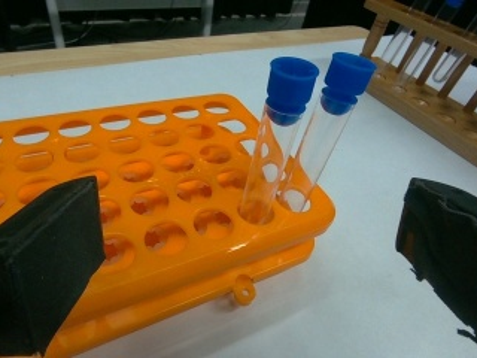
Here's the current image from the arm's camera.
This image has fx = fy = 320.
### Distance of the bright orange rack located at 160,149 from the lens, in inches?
It's roughly 7.1 in from the lens.

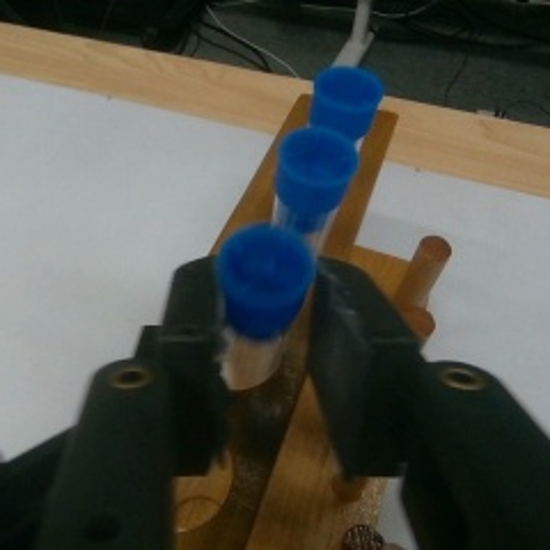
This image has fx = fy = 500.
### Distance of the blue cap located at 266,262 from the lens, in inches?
It's roughly 3.2 in from the lens.

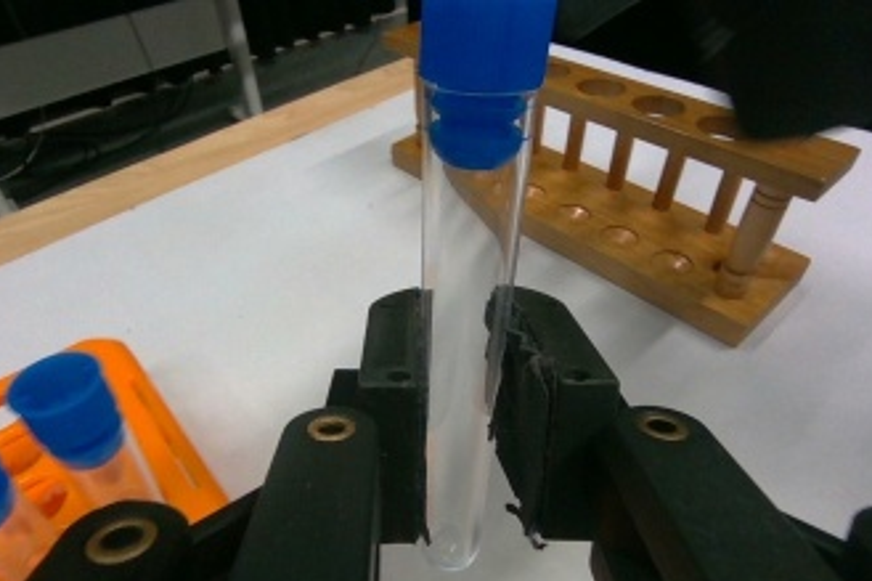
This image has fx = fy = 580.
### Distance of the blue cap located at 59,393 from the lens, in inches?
It's roughly 4.1 in from the lens.

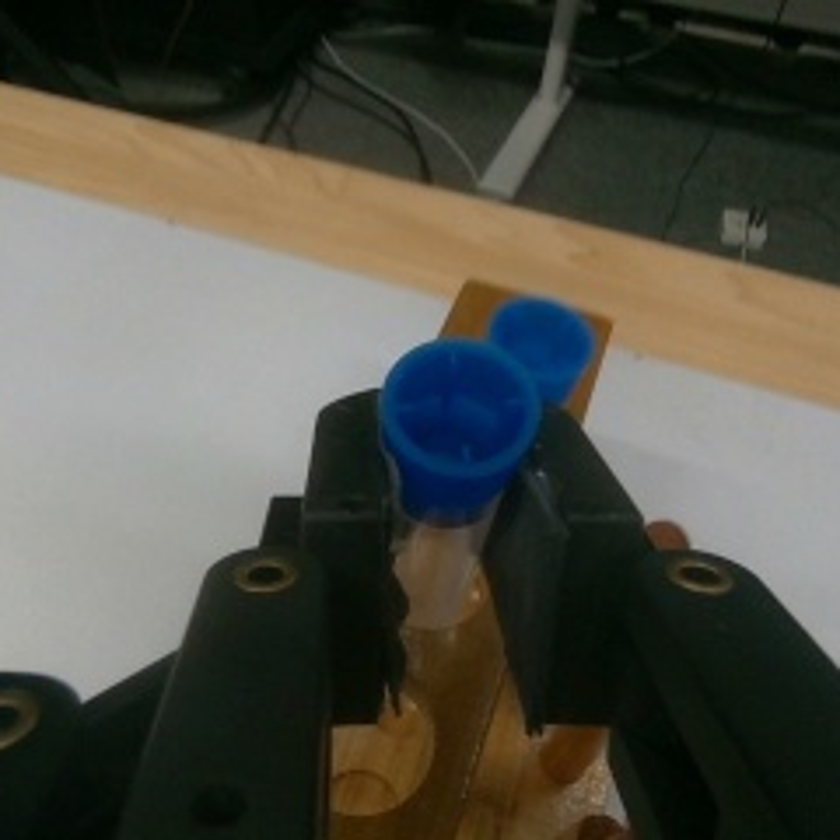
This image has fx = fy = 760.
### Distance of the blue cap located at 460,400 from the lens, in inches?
It's roughly 3.5 in from the lens.

